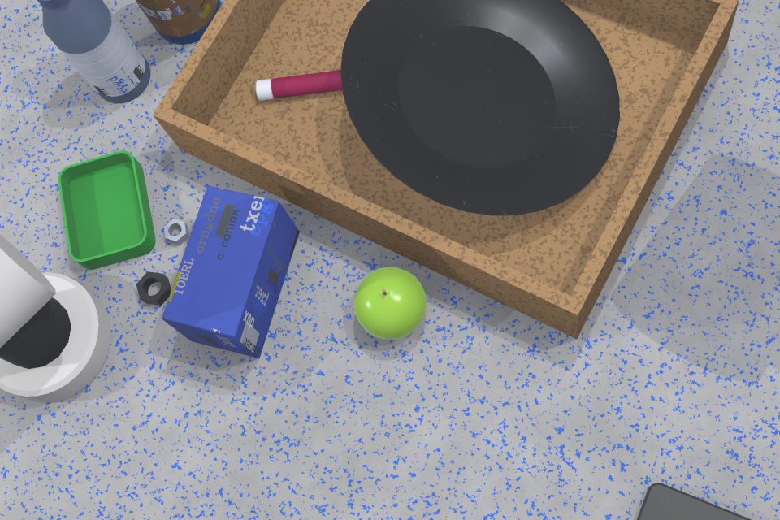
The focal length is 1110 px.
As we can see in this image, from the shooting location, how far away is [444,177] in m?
0.915

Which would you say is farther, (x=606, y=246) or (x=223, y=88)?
(x=223, y=88)

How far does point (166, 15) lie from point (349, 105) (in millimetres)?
218

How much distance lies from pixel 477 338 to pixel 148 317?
0.953 ft

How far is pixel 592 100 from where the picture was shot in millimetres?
971

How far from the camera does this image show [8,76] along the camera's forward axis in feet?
3.538

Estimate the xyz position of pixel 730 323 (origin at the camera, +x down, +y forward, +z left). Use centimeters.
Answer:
(5.2, 90.1, -27.6)

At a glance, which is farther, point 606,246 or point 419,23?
point 419,23

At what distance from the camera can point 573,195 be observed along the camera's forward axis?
0.922 meters

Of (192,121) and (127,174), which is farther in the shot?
(127,174)

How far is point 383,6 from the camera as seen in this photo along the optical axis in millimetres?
961

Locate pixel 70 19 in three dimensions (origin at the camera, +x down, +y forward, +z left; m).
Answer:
(-0.201, 0.927, 0.267)

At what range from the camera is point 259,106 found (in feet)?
3.358

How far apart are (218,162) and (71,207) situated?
147 millimetres

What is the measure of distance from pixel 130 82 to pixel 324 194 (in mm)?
247

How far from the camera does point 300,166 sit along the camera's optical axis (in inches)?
39.31

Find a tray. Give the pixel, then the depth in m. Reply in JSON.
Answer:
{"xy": [106, 210], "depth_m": 1.014}

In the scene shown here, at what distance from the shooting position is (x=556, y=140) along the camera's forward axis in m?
0.957
